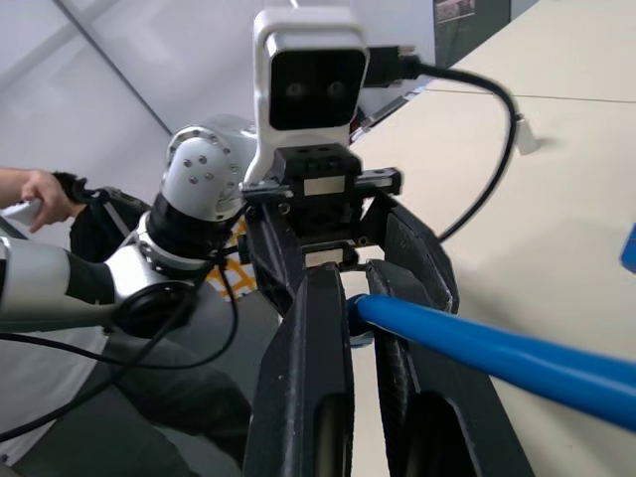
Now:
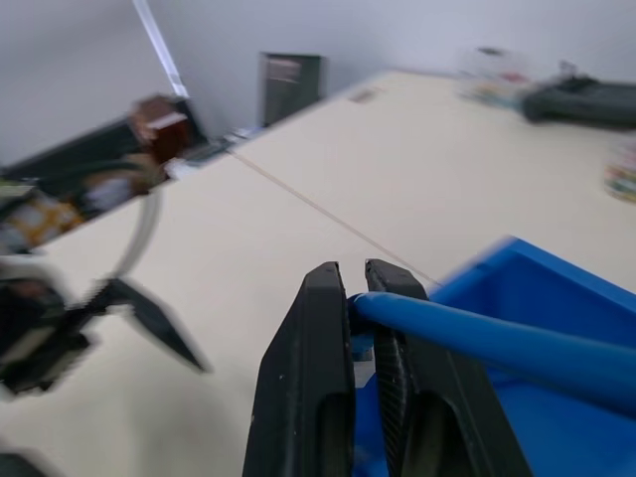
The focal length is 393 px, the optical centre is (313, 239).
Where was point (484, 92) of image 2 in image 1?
out of view
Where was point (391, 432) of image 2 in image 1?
on the gripper
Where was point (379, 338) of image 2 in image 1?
on the gripper
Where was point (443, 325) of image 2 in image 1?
on the gripper
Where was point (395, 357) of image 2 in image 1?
on the gripper
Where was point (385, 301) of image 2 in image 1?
on the gripper
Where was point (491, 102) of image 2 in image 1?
out of view
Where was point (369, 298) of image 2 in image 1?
on the gripper
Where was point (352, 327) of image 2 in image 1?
on the gripper
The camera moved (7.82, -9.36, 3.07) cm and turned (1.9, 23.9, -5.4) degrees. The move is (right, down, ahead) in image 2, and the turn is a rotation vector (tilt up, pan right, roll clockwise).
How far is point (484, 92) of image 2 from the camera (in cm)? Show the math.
Match in image 1: out of view, so can't triangulate
Depth ≈ 59.6 cm
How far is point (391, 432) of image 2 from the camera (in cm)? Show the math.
Match in image 1: it moves with the camera, so can't triangulate
Depth ≈ 6.8 cm
